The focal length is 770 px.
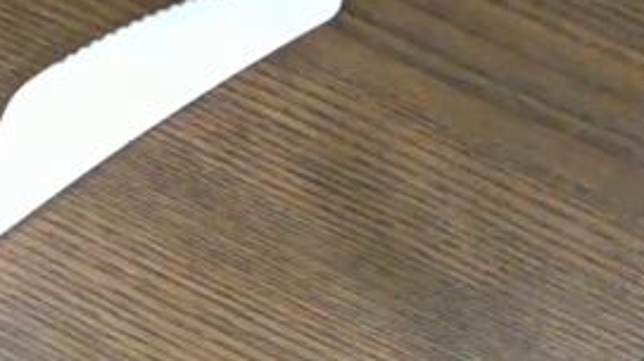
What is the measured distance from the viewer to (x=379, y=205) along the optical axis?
0.163 meters

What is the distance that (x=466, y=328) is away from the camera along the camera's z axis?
16.4 cm

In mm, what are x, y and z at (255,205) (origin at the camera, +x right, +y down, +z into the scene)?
(-14, 5, 162)

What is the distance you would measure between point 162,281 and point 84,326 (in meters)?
0.019

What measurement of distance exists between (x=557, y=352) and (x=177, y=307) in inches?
3.11

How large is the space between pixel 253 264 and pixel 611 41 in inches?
3.50

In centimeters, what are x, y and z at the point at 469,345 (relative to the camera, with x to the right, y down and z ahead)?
(3.0, 3.4, 16.4)

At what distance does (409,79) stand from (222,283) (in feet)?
0.190

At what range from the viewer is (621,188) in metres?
0.165

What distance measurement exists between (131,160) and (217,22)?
0.034 metres

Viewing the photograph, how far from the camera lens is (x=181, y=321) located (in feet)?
0.531

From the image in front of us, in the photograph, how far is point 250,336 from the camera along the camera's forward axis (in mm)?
162

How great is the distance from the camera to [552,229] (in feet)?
0.539

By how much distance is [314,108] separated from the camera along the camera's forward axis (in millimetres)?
162

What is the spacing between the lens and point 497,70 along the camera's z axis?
16.3 centimetres

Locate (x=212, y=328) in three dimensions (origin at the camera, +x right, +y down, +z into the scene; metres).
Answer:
(-0.023, 0.030, 0.162)

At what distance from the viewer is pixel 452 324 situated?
0.164 meters

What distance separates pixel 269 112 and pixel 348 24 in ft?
0.082
